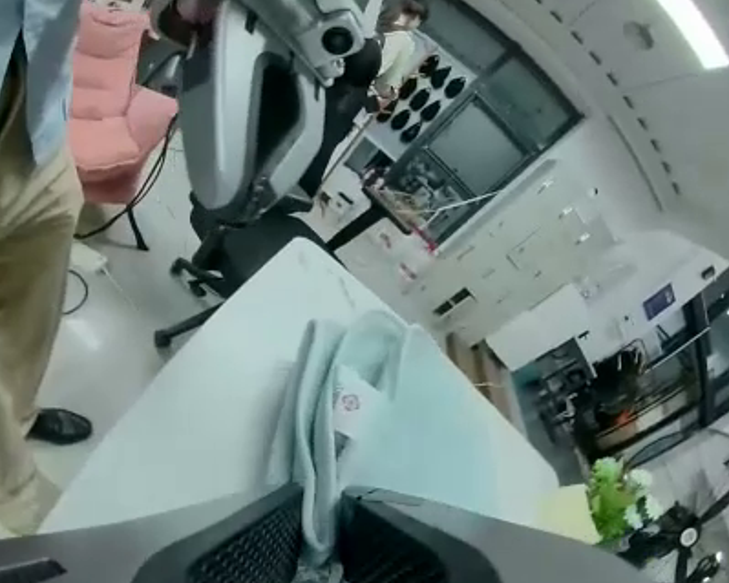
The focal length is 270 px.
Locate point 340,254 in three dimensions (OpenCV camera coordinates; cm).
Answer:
(-19.1, -30.4, 230.3)

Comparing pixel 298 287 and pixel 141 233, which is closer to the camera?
pixel 298 287

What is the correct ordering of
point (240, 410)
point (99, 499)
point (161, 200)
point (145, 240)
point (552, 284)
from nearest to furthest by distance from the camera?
point (99, 499)
point (240, 410)
point (145, 240)
point (161, 200)
point (552, 284)

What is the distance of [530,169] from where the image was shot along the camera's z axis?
255.3cm

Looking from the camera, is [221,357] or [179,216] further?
[179,216]

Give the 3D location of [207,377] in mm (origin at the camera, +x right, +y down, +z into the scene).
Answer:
(-88, 46, 134)

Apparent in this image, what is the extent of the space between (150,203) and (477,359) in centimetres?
289.8

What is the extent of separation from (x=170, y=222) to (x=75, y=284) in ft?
2.01

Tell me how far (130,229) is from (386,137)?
105.36 inches

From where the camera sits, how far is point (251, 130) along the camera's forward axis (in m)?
0.11

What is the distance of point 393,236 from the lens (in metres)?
2.64

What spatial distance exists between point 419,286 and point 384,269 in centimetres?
36.8

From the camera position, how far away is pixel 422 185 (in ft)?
9.82

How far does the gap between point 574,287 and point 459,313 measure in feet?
3.68

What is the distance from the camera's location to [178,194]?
1384 mm

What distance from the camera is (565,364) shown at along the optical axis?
3000 mm

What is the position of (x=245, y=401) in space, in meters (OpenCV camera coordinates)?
(-0.068, 0.062, 0.140)

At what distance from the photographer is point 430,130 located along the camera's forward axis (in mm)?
2805

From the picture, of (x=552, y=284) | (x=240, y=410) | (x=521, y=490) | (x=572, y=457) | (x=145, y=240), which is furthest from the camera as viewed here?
(x=572, y=457)

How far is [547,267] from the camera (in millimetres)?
2367

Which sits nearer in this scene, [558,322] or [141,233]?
[141,233]

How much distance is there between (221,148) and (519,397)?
10.019ft

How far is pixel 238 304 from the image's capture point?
0.19m
